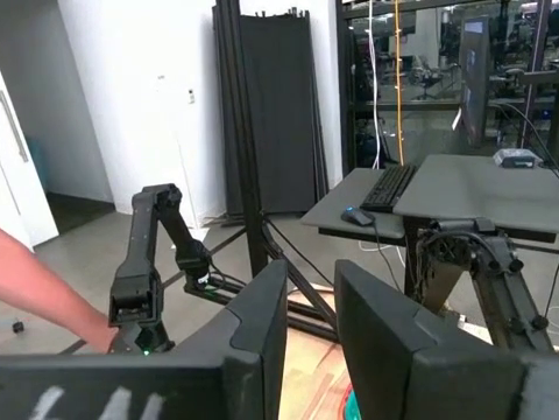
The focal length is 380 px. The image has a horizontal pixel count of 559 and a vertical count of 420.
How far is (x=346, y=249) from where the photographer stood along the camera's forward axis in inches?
114.76

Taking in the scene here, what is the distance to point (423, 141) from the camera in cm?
371.5

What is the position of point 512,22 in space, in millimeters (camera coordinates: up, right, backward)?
(1552, 1939, -3116)

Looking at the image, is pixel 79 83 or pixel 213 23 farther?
pixel 79 83

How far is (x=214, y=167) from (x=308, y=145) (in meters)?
0.898

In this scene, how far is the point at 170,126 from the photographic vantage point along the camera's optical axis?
3.174 meters

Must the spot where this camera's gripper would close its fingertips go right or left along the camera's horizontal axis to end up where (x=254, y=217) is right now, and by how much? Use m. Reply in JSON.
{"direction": "left", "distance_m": 0.066}

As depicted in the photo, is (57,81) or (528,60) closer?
(528,60)

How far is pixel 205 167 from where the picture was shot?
11.442 feet

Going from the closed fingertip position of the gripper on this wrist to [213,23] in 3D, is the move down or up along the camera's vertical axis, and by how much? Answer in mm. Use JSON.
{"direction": "up", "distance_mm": 1592}

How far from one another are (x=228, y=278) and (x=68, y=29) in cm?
349.0

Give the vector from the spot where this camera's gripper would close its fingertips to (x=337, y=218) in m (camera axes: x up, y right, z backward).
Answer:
(-0.012, 0.190, -1.204)

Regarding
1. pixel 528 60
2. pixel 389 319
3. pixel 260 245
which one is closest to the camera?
pixel 389 319

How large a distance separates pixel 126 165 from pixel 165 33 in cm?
135.3

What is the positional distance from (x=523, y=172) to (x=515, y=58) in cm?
249.8

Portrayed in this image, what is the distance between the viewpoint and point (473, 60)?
108.8cm

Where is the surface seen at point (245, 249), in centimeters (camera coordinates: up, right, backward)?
(-33.0, -29.0, -321.3)

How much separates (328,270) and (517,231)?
5.687 ft

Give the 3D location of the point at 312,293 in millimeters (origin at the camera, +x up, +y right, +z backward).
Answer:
(-187, 75, -853)

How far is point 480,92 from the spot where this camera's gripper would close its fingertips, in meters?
1.088

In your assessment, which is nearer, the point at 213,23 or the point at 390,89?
the point at 213,23

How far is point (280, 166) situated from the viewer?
11.522 ft

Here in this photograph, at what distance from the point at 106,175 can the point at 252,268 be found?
144.72 inches

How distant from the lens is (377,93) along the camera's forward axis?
11.990 ft

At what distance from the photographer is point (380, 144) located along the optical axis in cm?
372.4

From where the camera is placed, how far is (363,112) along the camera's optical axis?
3.761 m

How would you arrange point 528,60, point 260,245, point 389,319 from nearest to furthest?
1. point 389,319
2. point 260,245
3. point 528,60
